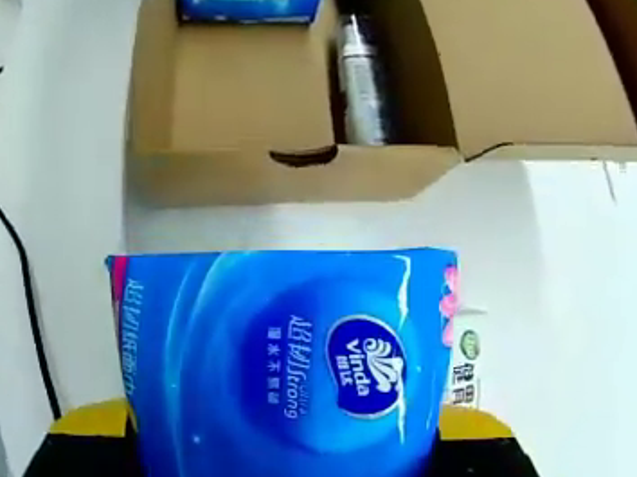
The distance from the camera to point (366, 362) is 0.08 m.
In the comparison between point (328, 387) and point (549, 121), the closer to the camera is point (328, 387).
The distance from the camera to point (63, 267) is 0.21 m.
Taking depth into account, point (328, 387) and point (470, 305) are 0.21 m apart.
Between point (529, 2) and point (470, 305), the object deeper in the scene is point (470, 305).
